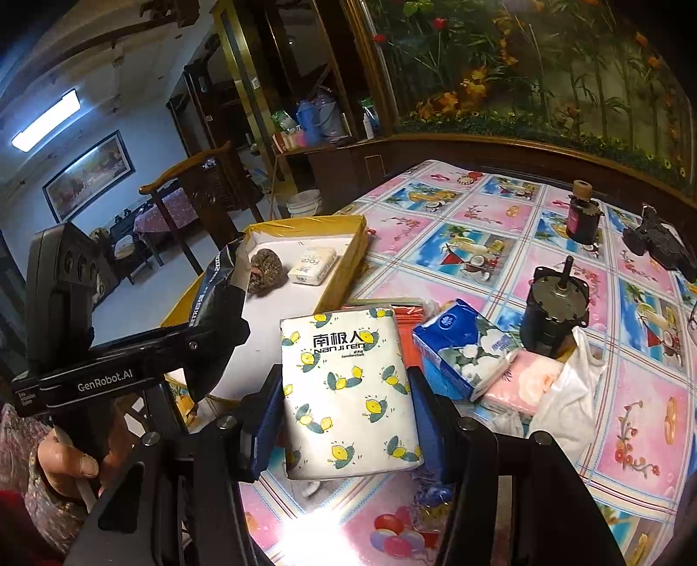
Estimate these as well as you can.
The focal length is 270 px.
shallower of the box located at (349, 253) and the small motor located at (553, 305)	the small motor
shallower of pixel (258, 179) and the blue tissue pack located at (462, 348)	the blue tissue pack located at (462, 348)
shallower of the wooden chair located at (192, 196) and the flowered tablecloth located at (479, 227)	the flowered tablecloth
